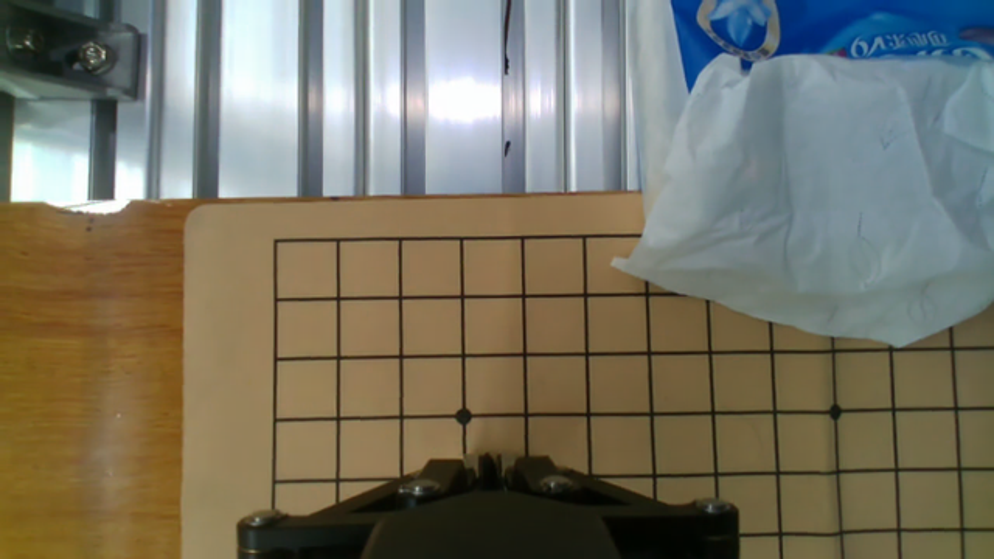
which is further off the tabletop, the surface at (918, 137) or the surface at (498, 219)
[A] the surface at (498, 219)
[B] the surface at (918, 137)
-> [B] the surface at (918, 137)
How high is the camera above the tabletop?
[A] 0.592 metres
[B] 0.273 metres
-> [B] 0.273 metres
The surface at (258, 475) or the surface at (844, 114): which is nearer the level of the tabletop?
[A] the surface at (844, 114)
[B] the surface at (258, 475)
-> [B] the surface at (258, 475)
